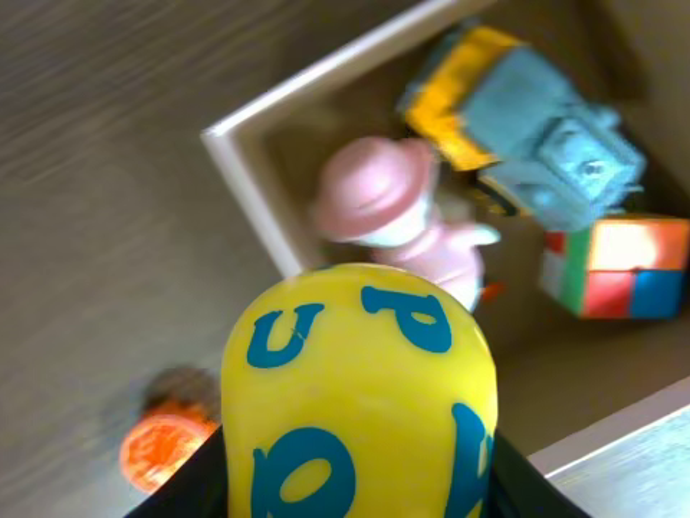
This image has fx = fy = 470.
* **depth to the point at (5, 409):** 0.295 meters.
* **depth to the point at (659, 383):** 0.203 meters.
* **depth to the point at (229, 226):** 0.269 meters.
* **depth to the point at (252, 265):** 0.275 meters.
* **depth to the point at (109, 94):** 0.251 meters.
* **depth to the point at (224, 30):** 0.244 meters.
